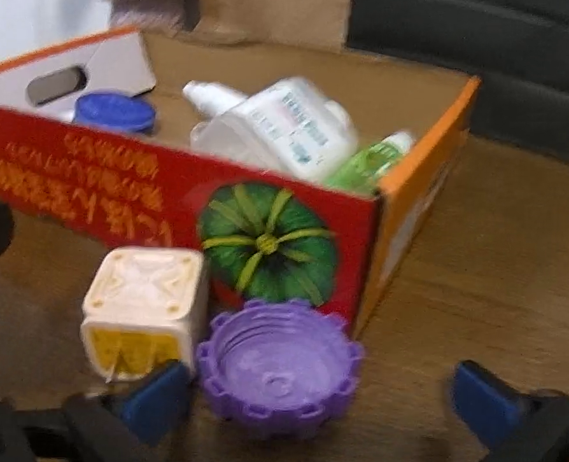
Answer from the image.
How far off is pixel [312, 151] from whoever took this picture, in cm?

About 24.7 centimeters.

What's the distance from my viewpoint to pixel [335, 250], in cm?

About 15.8 centimeters.

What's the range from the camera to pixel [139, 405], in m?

About 0.103 meters.

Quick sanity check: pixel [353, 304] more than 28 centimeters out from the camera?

No.

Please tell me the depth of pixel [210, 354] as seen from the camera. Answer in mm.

About 144 millimeters.

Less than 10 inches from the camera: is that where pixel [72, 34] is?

No.

